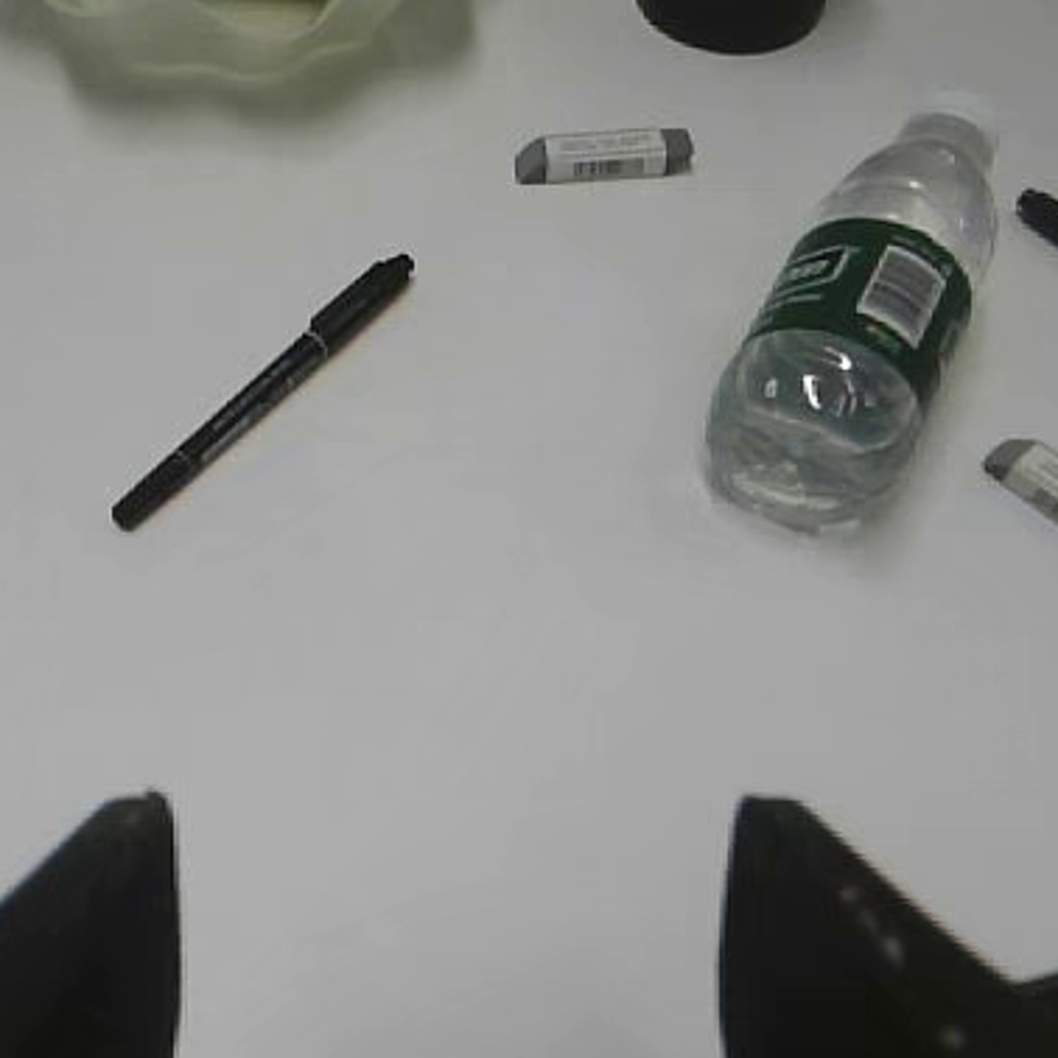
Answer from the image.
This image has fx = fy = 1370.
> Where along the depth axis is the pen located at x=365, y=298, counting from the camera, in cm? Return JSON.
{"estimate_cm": 46.7}
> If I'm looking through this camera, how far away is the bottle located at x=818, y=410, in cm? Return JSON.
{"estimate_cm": 39.1}
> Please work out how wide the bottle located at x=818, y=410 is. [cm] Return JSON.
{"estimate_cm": 5.4}
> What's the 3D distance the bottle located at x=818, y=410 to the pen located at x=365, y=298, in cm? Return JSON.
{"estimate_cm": 15.8}
